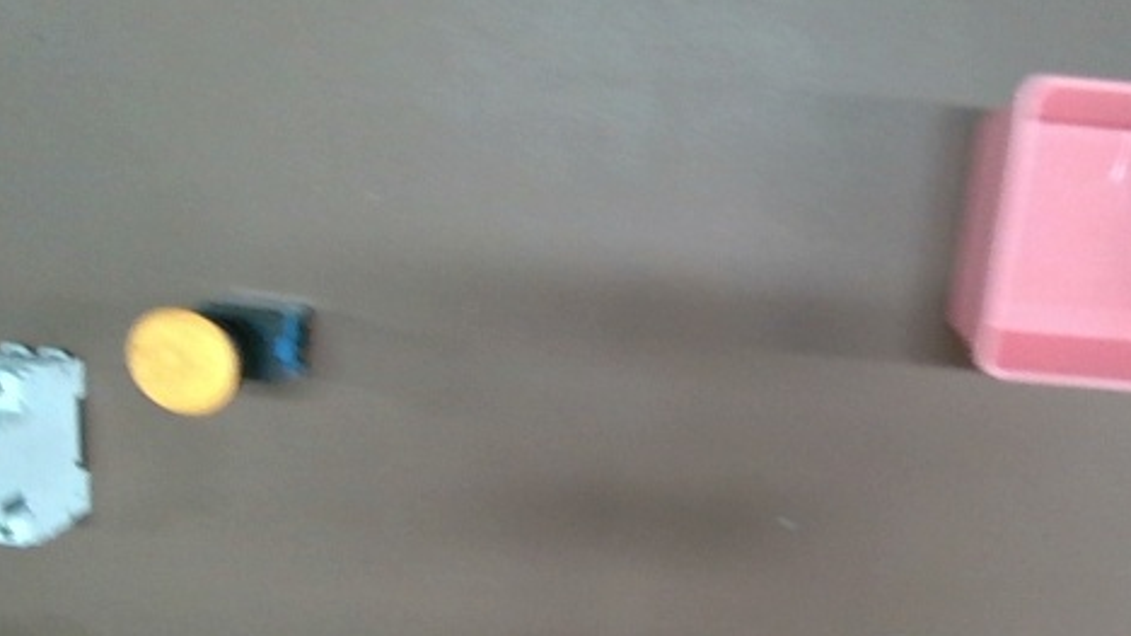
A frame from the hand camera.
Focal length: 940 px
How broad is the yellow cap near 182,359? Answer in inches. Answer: 1.6in
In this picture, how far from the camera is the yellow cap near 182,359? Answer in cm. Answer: 34.3cm
